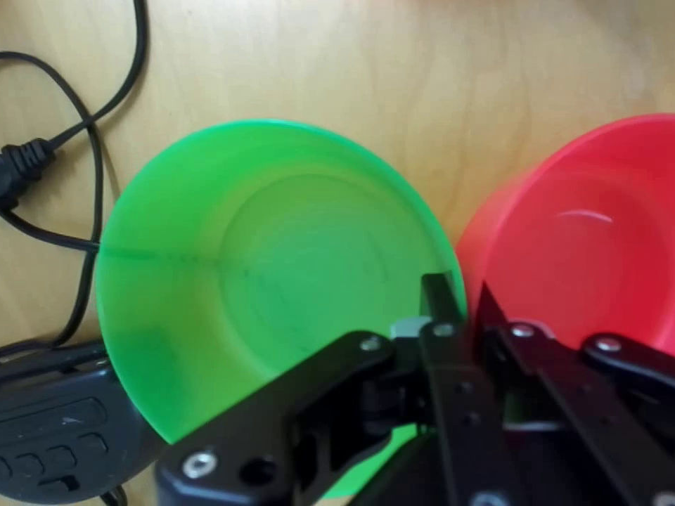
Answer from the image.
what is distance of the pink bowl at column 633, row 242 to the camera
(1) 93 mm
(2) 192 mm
2
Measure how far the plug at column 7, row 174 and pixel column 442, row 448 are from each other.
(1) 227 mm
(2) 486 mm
1
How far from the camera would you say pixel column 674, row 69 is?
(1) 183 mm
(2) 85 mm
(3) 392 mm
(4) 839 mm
1
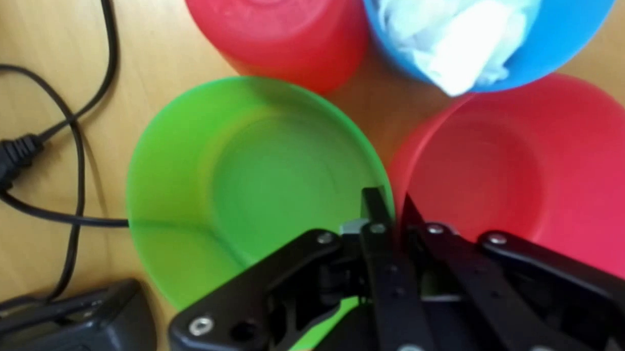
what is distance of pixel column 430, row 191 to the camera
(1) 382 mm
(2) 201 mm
2
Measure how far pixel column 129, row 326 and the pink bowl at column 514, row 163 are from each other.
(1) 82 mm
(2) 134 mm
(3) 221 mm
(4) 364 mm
3
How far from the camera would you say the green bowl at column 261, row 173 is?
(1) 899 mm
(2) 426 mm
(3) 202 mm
3
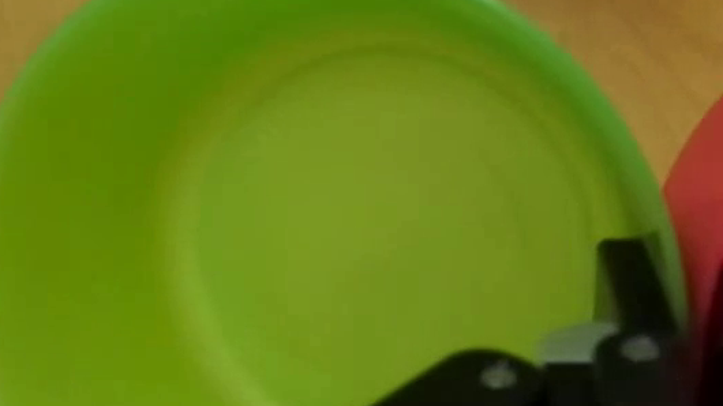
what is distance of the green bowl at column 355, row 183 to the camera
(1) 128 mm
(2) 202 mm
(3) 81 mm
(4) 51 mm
2
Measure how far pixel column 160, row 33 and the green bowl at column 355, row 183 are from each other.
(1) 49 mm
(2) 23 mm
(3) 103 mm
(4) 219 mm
1
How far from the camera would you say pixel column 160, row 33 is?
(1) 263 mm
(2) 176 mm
2
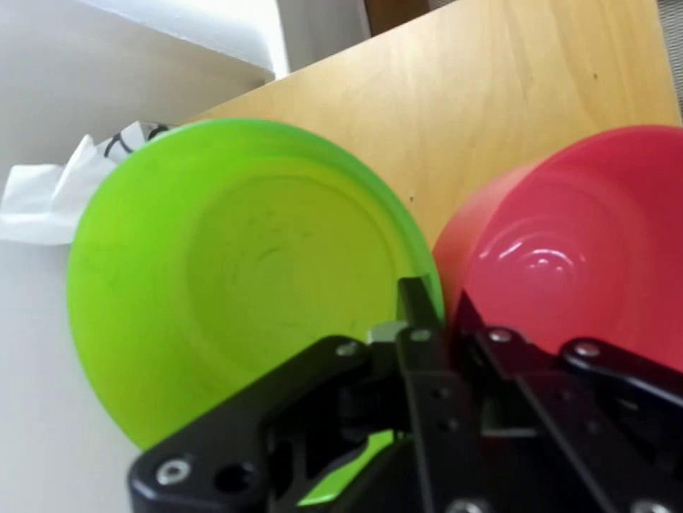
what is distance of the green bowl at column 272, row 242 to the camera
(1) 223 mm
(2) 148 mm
1
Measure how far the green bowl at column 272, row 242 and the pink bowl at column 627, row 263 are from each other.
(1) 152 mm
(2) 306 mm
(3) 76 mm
1
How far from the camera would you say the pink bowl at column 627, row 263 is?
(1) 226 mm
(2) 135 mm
1
